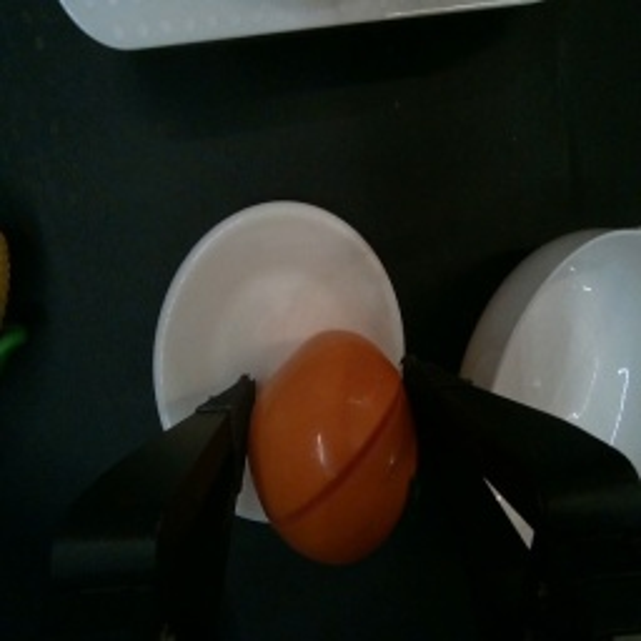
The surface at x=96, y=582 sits 6.8 cm from the camera.
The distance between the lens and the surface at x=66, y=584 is 6.8 cm.
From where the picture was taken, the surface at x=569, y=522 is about 7.1 cm away.
